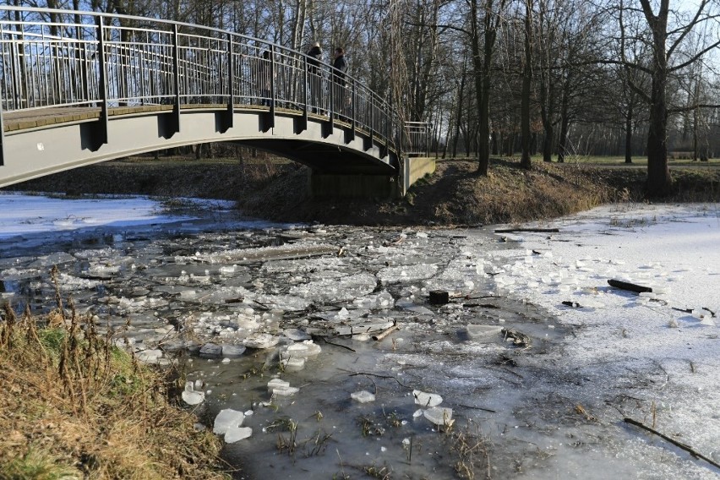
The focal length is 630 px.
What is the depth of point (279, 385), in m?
5.64
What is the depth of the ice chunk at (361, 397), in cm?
540.6
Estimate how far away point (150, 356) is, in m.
6.25
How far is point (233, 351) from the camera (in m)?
6.52
